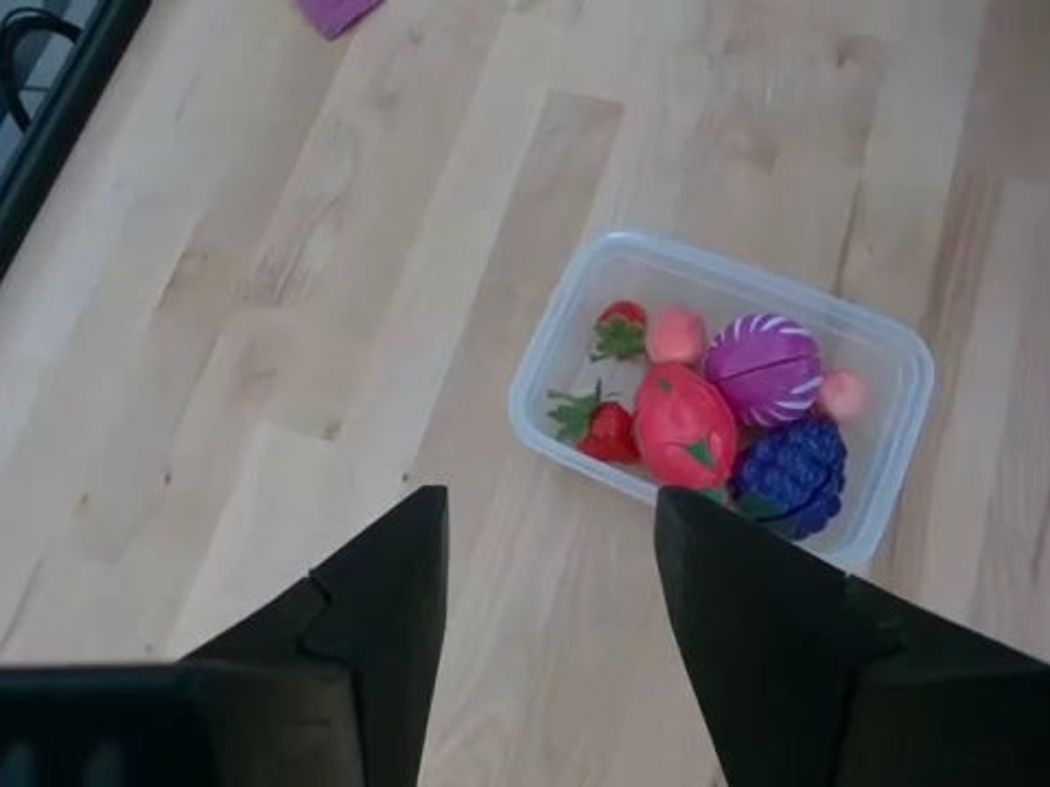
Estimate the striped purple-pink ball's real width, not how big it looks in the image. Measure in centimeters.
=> 4.7 cm
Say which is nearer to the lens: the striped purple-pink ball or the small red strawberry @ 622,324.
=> the striped purple-pink ball
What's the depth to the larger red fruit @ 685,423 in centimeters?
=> 32.0 cm
